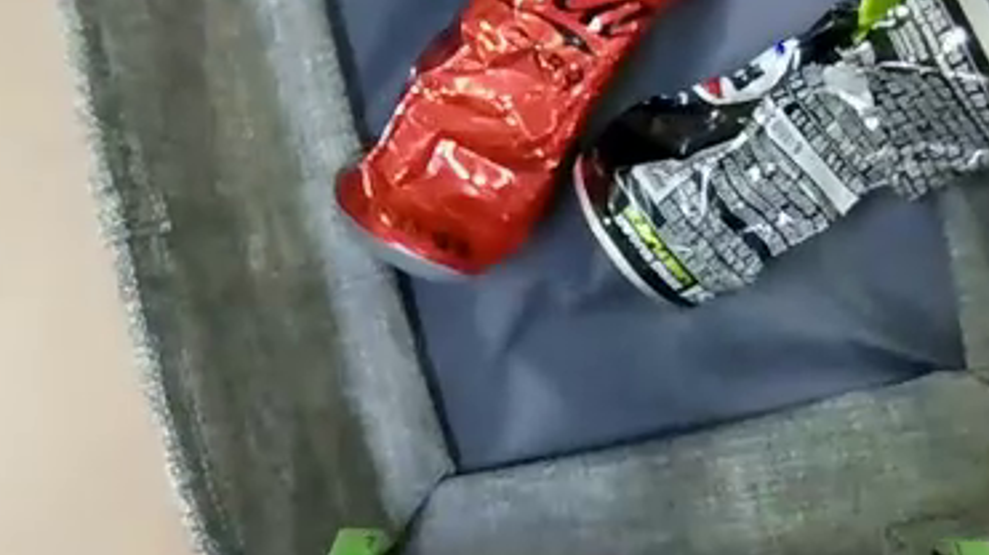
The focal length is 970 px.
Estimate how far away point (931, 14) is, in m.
0.203
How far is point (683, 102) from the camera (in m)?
0.237
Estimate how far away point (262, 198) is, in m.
0.281
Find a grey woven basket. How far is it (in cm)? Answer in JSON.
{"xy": [225, 148], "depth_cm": 26.9}
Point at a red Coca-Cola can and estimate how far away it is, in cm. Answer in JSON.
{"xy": [526, 46], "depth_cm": 23.7}
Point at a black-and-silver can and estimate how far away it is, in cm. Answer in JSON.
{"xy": [811, 137], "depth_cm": 22.3}
